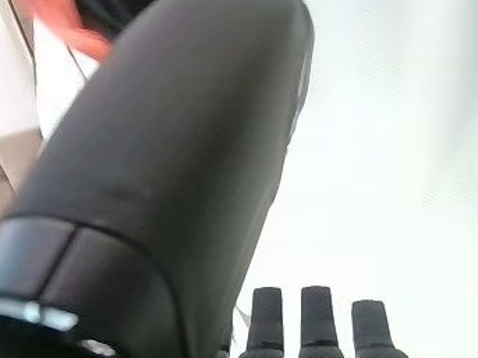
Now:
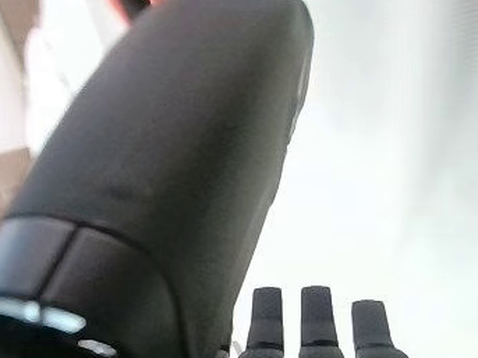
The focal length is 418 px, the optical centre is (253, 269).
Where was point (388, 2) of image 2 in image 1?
out of view
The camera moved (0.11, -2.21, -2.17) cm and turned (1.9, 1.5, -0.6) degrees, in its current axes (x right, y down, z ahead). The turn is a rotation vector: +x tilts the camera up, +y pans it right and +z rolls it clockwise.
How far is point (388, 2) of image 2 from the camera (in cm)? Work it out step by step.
In image 1: out of view, so can't triangulate
Depth by eye: about 37.0 cm
